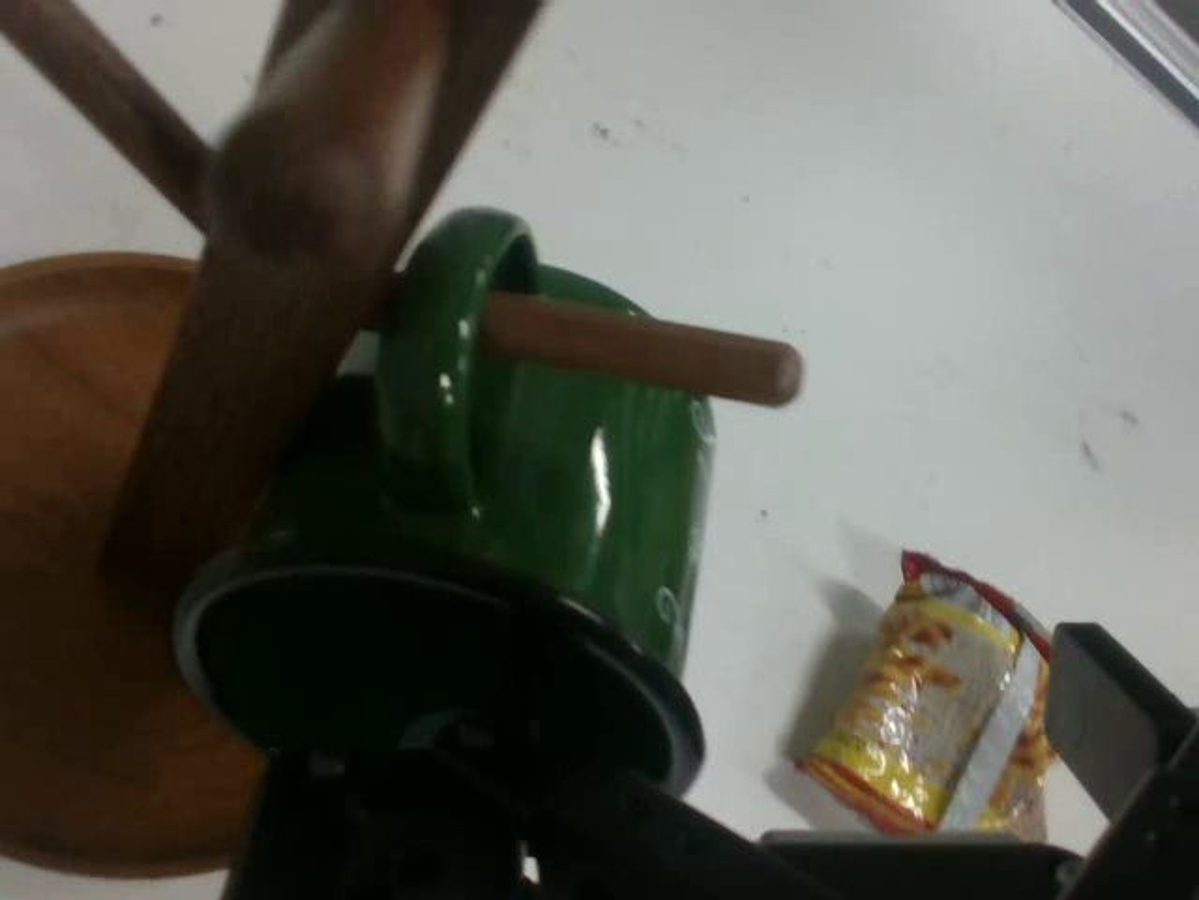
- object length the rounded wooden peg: 4.6 cm
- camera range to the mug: 18.2 cm
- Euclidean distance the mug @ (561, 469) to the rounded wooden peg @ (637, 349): 3.2 cm
